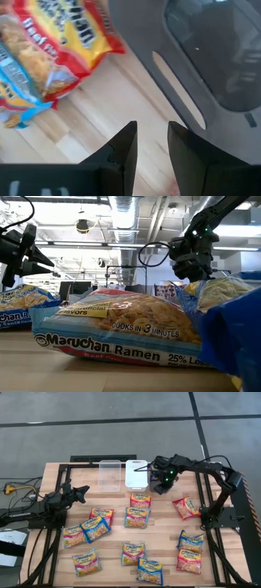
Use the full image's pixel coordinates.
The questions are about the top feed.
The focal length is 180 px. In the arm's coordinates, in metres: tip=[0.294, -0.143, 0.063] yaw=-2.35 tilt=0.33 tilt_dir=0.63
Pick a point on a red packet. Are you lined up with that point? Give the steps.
Red packet: at (59, 38)
Spot straight below the gripper: (170, 96)
Offset right in the image: about -0.098 m
Offset up in the image: about 0.055 m
Image right, in the arm's axes = (cos(yaw), sin(yaw)) = (cos(-2.35), sin(-2.35)) = (-0.703, -0.711)
Image up, in the arm's axes = (-sin(yaw), cos(yaw)) = (0.711, -0.703)
Move = offset right * image right + offset up * image up = -0.098 * (-0.703, -0.711) + 0.055 * (0.711, -0.703) = (0.108, 0.031) m
Goal = tip + move = (0.294, -0.143) + (0.108, 0.031) = (0.402, -0.112) m
Distance to move = sqrt(0.108^2 + 0.031^2) = 0.112 m
Lined up (within 0.02 m)? 0.112 >= 0.02, so no
